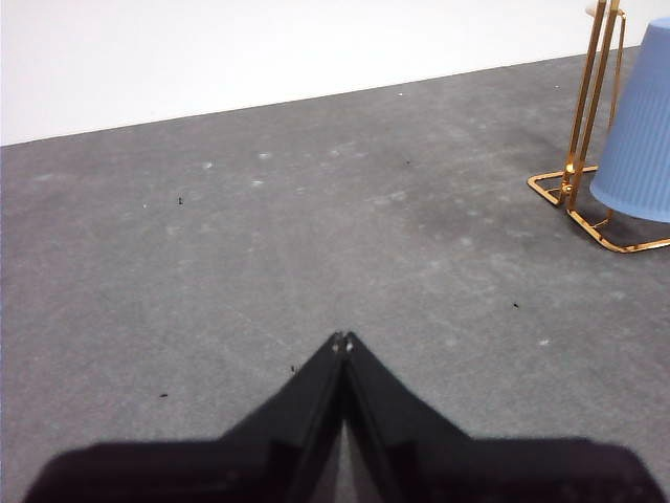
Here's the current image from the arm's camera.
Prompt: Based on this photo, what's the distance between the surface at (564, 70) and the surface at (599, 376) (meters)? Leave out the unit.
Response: 0.597

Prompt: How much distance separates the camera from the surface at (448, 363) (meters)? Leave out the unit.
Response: 0.271

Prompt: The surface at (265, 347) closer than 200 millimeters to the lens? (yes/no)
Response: No.

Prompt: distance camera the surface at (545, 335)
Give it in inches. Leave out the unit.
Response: 11.1

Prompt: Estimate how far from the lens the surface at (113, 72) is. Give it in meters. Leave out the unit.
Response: 0.635

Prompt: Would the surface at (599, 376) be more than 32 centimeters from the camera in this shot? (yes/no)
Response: No.

